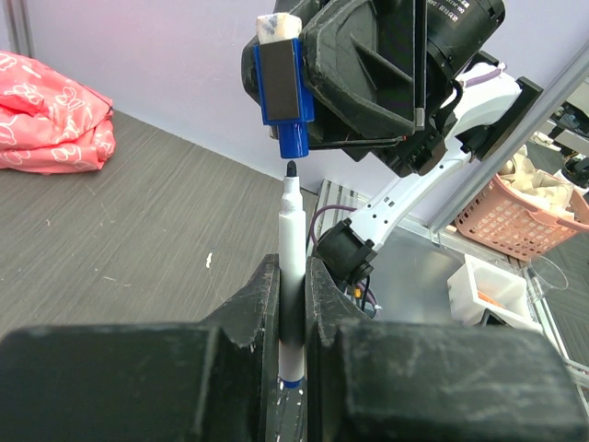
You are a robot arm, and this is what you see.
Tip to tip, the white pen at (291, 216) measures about 8.1 centimetres.
